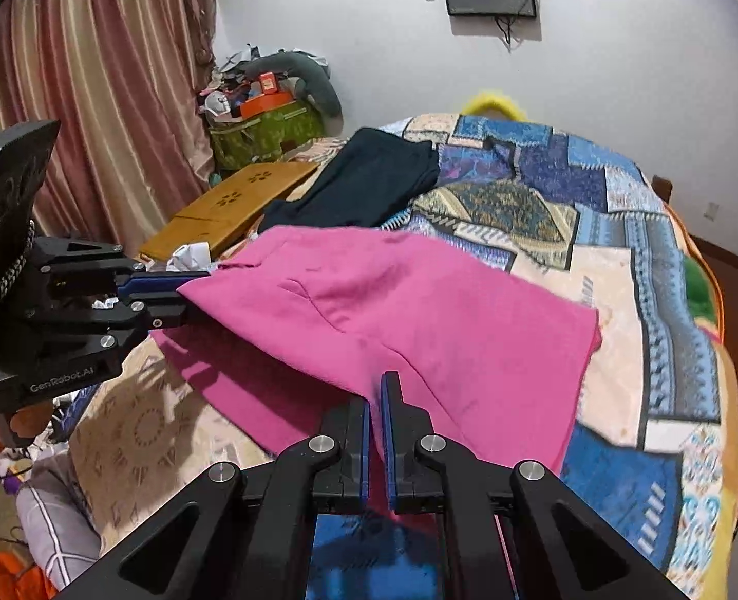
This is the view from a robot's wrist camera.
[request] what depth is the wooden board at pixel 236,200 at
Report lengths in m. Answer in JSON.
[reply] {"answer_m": 0.79}
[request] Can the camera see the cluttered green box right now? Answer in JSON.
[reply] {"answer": true}
